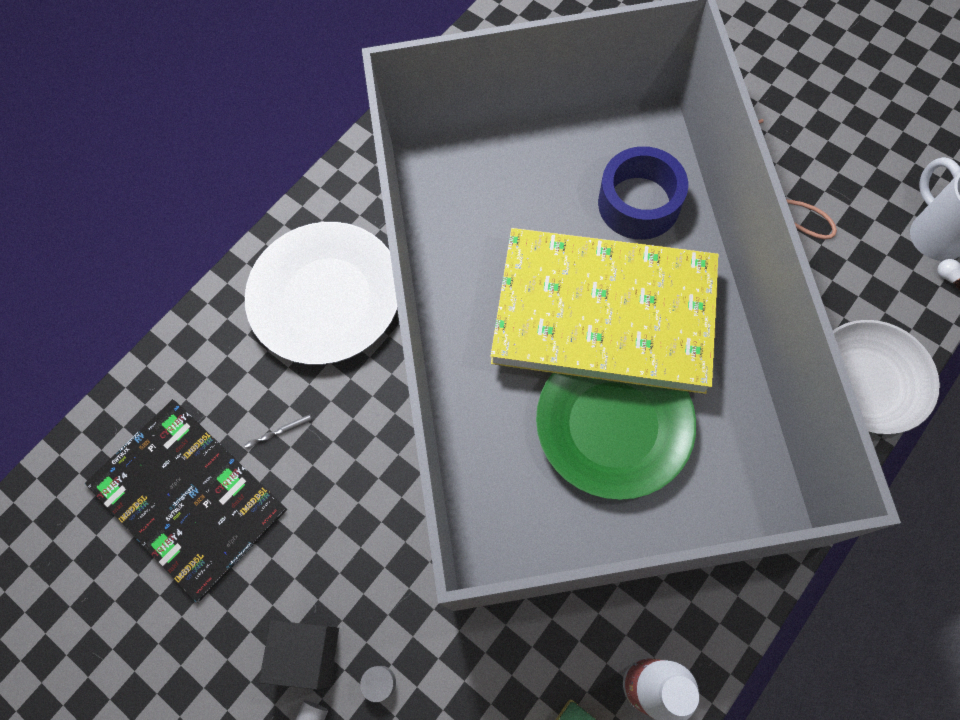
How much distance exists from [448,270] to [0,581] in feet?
1.998

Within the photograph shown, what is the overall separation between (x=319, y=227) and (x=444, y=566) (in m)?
0.471

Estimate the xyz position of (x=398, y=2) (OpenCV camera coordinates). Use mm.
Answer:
(-246, -1081, 2306)

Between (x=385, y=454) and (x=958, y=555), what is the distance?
3.099ft

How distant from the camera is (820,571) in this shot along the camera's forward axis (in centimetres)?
168.7

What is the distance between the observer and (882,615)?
131.2cm

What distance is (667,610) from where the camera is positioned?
2.606ft

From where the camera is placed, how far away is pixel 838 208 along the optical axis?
0.949m

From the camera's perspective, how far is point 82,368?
6.340ft

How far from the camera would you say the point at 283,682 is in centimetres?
73.2

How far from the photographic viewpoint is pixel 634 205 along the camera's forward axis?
0.960 m

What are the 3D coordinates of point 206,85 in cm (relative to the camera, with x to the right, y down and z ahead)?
(-79.9, -80.2, 222.7)

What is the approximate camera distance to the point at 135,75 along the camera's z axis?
2252mm

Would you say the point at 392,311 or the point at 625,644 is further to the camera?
the point at 392,311

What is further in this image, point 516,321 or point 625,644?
point 516,321

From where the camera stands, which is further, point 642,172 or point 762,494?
point 642,172

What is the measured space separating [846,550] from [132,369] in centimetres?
152.0

